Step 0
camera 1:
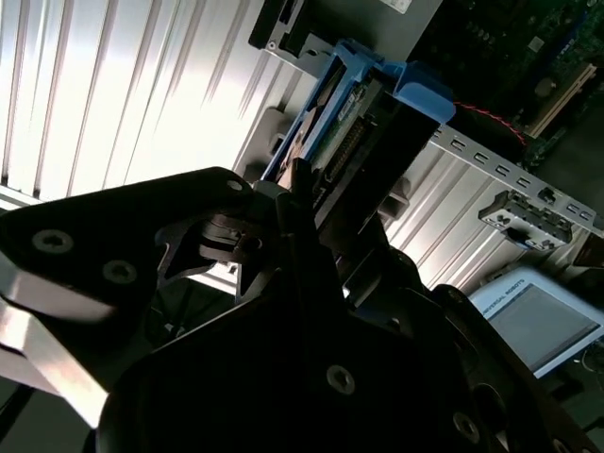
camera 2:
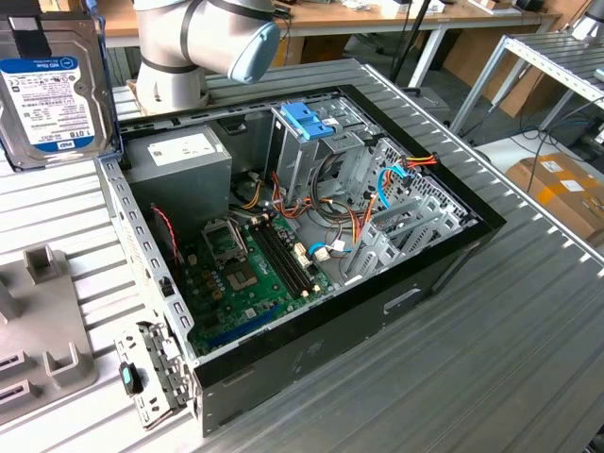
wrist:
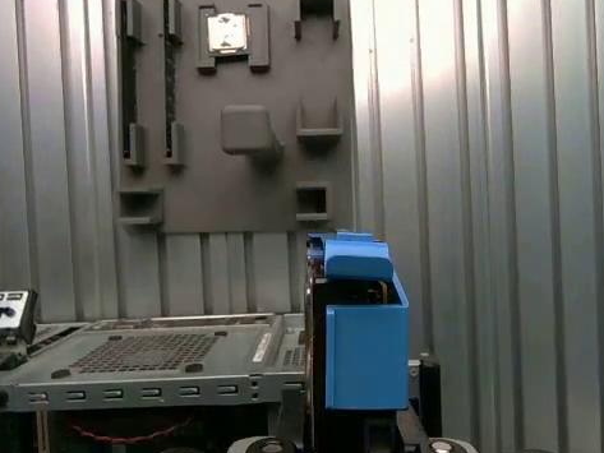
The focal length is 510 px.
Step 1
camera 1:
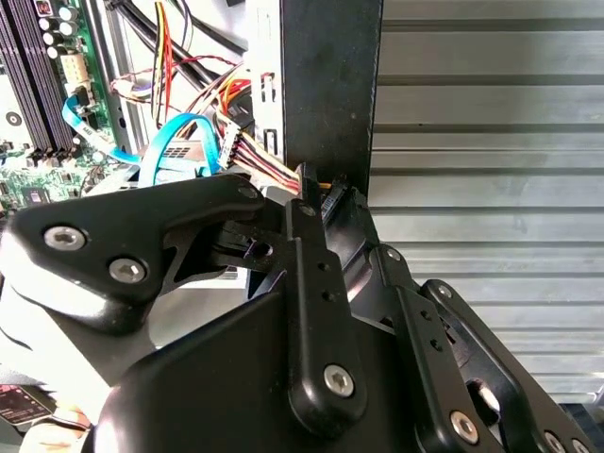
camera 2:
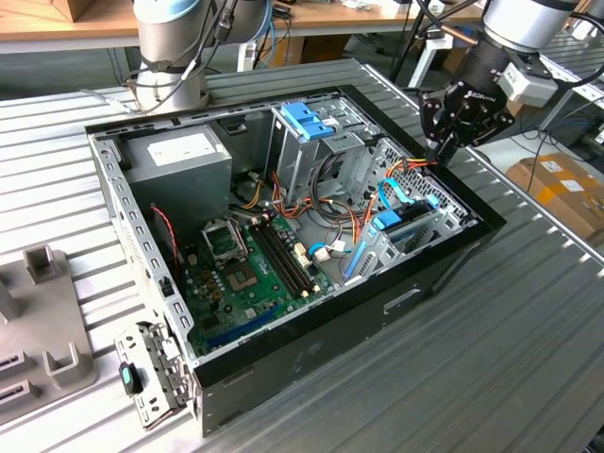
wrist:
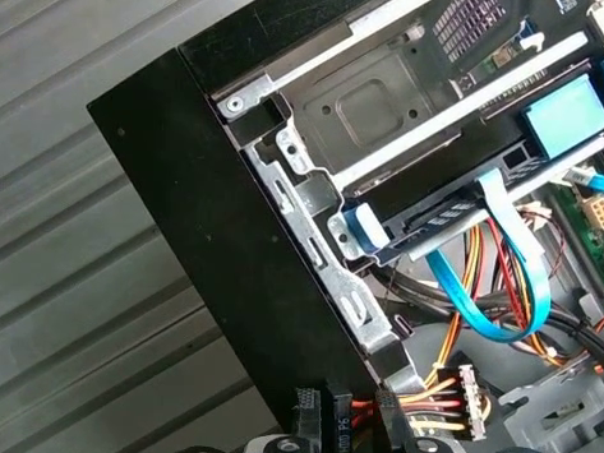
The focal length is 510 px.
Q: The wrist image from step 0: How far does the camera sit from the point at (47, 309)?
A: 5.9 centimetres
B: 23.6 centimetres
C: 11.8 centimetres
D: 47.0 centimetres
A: D: 47.0 centimetres
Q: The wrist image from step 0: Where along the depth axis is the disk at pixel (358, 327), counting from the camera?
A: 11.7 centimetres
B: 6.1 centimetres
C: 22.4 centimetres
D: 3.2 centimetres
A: A: 11.7 centimetres
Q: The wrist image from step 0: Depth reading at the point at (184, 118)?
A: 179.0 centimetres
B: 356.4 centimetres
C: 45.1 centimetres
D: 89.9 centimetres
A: C: 45.1 centimetres
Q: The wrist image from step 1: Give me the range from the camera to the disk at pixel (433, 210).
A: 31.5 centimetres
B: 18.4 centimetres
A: B: 18.4 centimetres
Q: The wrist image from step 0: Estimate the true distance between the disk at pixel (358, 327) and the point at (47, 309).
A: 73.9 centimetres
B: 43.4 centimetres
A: B: 43.4 centimetres
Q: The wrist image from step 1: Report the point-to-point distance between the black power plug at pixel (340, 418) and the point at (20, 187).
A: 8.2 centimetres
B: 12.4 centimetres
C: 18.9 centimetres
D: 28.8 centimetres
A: D: 28.8 centimetres
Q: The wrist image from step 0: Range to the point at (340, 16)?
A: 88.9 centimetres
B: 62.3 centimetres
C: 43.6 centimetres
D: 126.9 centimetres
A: C: 43.6 centimetres
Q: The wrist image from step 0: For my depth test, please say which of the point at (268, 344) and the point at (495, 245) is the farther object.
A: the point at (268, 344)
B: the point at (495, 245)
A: B: the point at (495, 245)
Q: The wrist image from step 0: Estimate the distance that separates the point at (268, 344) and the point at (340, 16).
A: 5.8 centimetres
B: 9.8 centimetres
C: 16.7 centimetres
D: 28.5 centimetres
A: D: 28.5 centimetres
